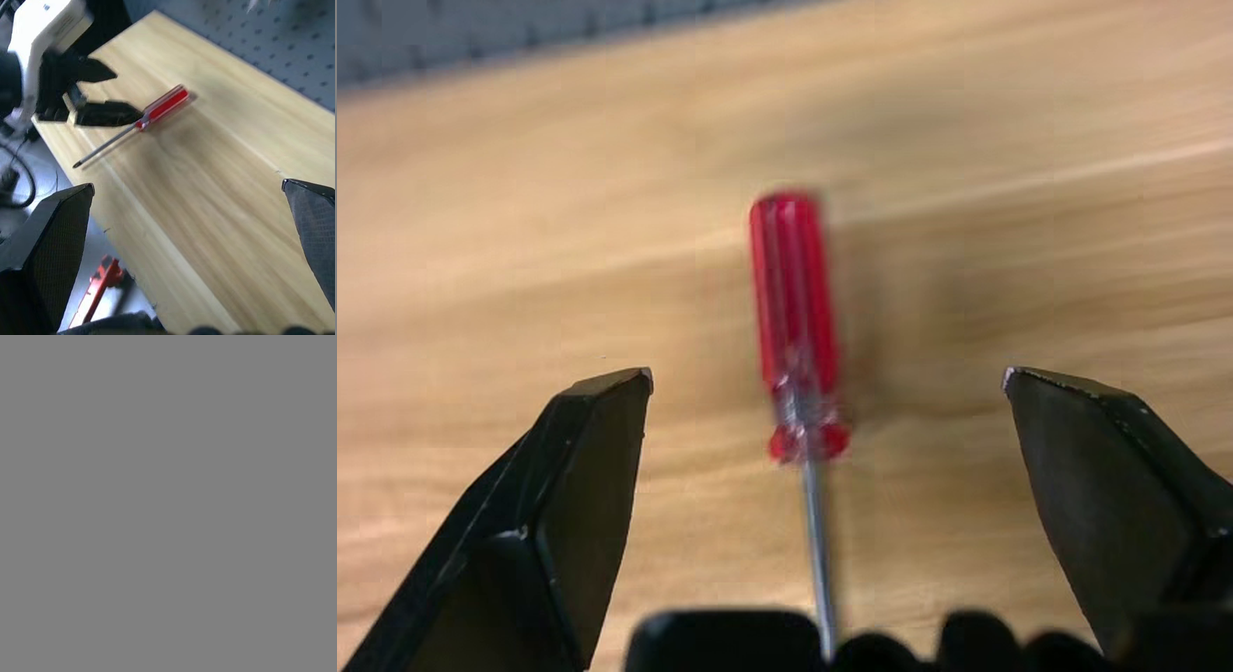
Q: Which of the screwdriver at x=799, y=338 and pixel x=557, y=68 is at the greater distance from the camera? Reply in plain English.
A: Comparing pixel x=557, y=68 and the screwdriver at x=799, y=338, the more distant object is pixel x=557, y=68.
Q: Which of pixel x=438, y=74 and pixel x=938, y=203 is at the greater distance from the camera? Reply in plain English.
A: Comparing pixel x=938, y=203 and pixel x=438, y=74, the more distant object is pixel x=438, y=74.
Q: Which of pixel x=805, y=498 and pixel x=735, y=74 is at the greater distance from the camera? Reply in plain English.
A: Comparing pixel x=735, y=74 and pixel x=805, y=498, the more distant object is pixel x=735, y=74.
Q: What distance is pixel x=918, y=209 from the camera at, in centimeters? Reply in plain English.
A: Looking through the camera, pixel x=918, y=209 is about 18.1 centimeters away.
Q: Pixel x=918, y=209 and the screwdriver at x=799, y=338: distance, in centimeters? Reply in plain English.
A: As the crow flies, pixel x=918, y=209 to the screwdriver at x=799, y=338 is 6.2 centimeters.
